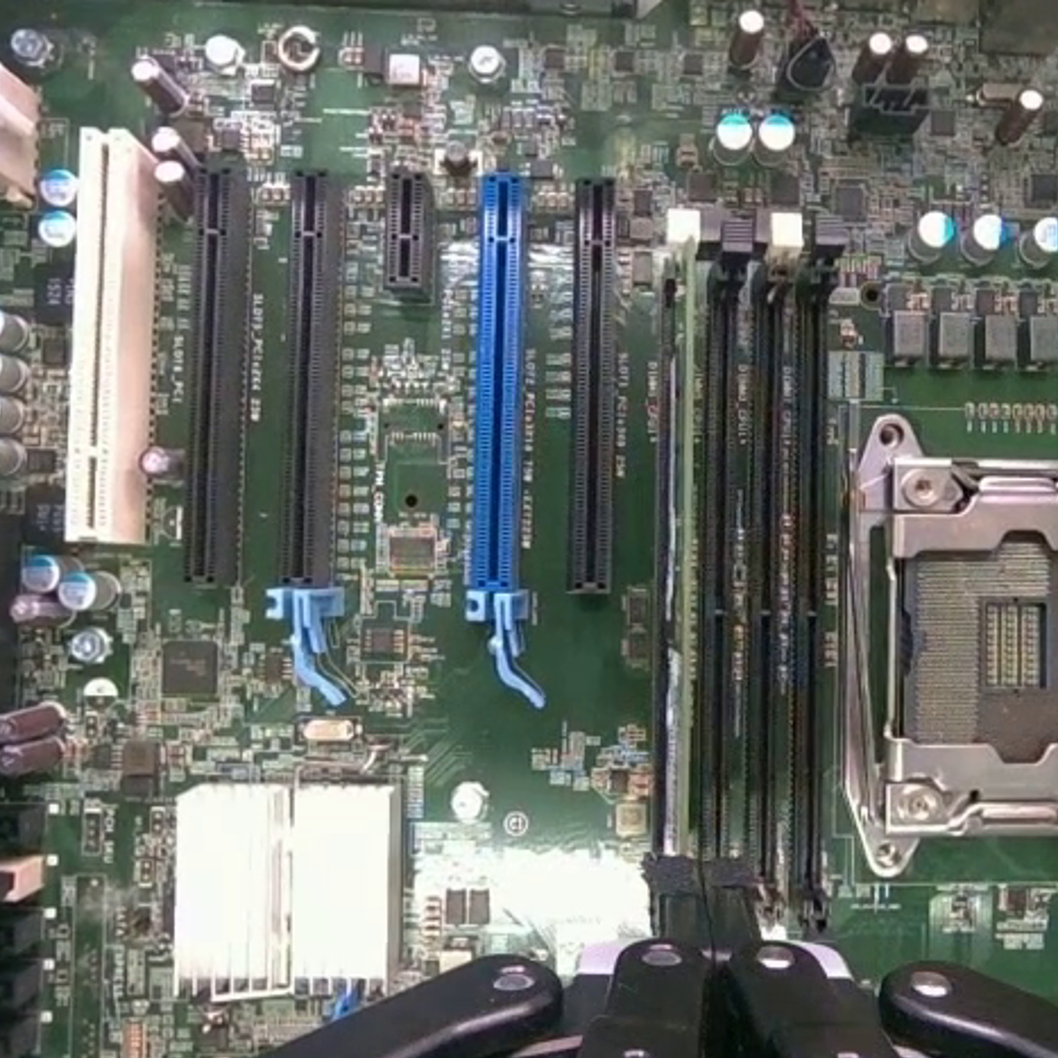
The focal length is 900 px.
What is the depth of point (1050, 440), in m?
0.204
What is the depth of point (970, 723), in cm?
19.8
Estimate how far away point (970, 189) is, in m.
0.206
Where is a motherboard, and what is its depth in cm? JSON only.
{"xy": [558, 447], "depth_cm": 19.9}
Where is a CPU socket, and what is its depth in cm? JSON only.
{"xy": [1016, 673], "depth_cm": 19.9}
